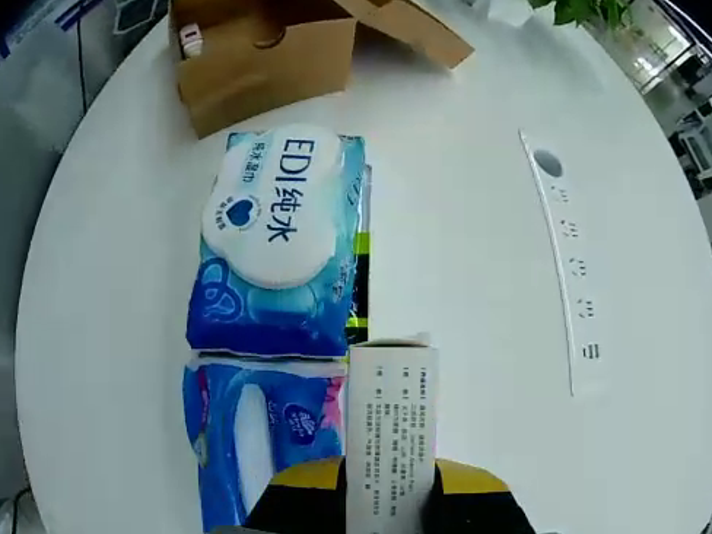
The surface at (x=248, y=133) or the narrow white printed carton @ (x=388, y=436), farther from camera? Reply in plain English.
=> Of the surface at (x=248, y=133) and the narrow white printed carton @ (x=388, y=436), the more remote from the camera is the surface at (x=248, y=133).
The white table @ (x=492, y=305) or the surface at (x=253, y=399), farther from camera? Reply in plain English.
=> In terms of distance to the camera, between the white table @ (x=492, y=305) and the surface at (x=253, y=399) the larger belongs to the white table @ (x=492, y=305).
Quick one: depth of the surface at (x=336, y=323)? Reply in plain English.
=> The depth at the surface at (x=336, y=323) is 6.5 inches.
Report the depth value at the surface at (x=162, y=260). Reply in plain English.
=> The surface at (x=162, y=260) lies at roughly 8.2 inches from the camera.
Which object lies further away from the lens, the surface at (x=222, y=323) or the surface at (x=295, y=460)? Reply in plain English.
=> Between the surface at (x=295, y=460) and the surface at (x=222, y=323), the one that lies farther from the camera is the surface at (x=222, y=323).
